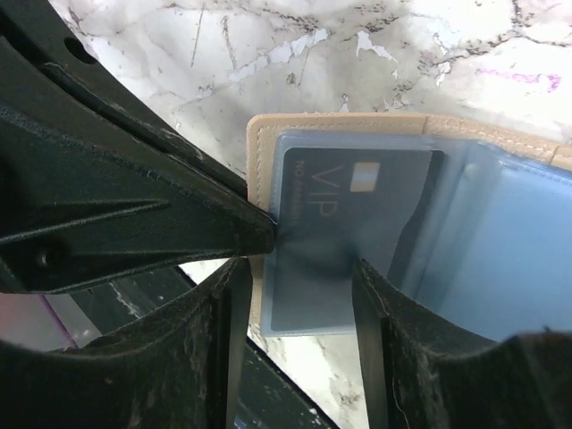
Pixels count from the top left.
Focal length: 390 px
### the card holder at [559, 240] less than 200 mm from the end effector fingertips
Yep

